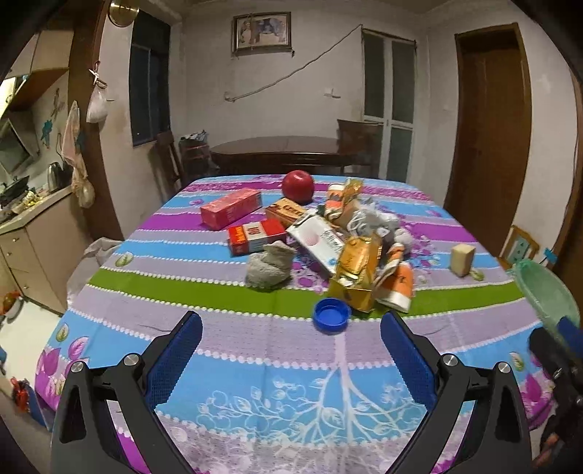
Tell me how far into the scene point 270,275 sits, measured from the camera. 27.4 cm
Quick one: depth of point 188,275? 29.6 cm
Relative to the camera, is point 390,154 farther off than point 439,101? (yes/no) Yes
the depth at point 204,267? 31.1 cm
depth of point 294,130 204.4 cm
